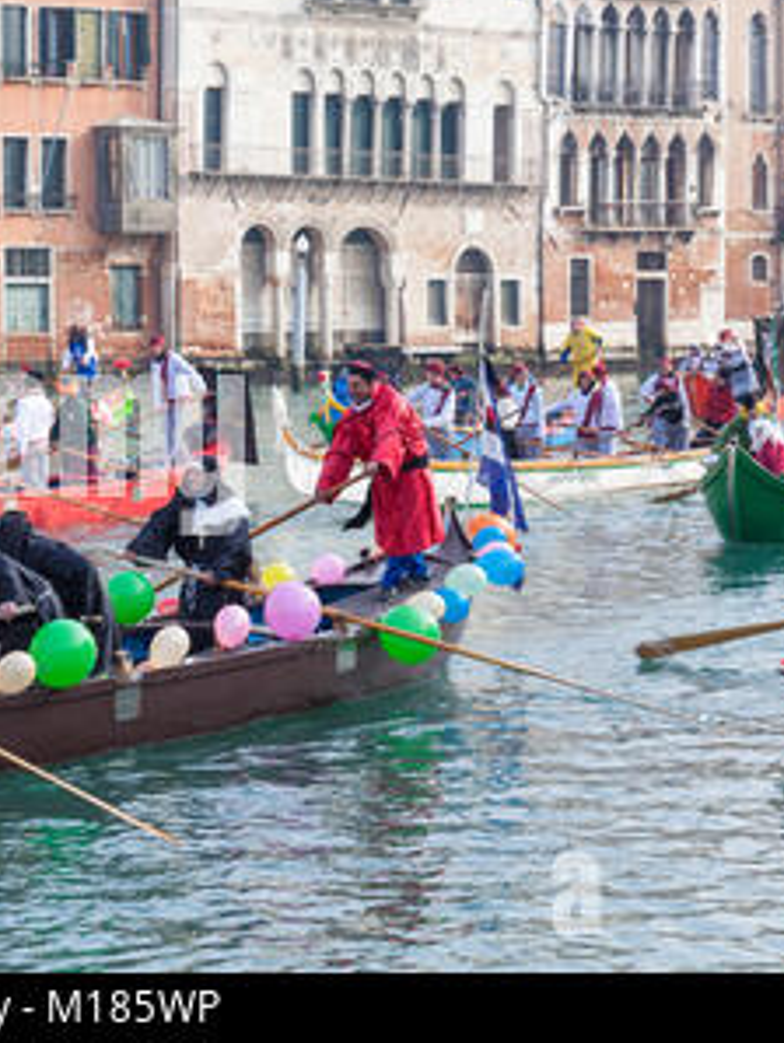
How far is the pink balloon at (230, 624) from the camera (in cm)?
1235.2
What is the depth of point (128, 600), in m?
12.852
